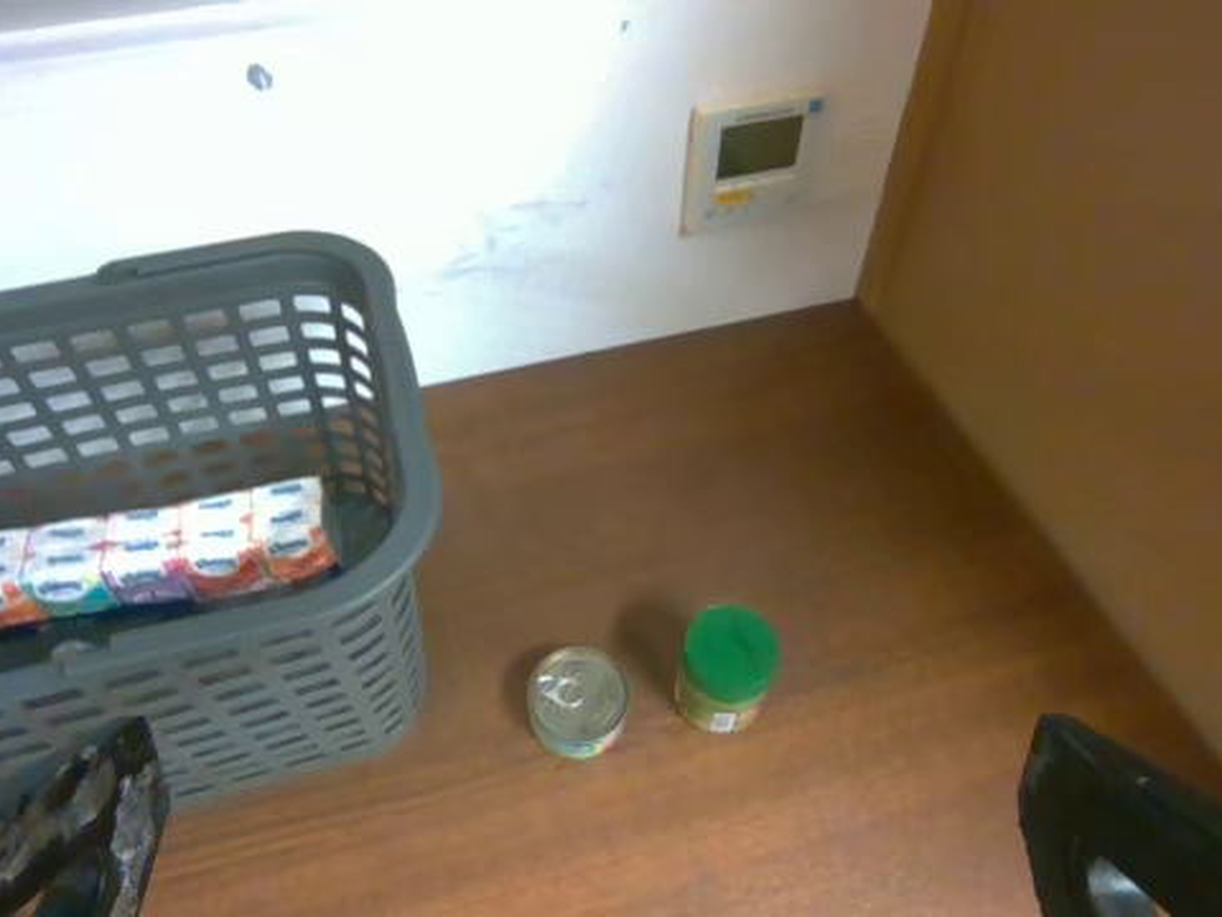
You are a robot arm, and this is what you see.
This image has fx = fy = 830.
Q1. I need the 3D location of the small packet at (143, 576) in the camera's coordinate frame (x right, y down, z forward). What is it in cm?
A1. -33.4, 8.9, 60.3

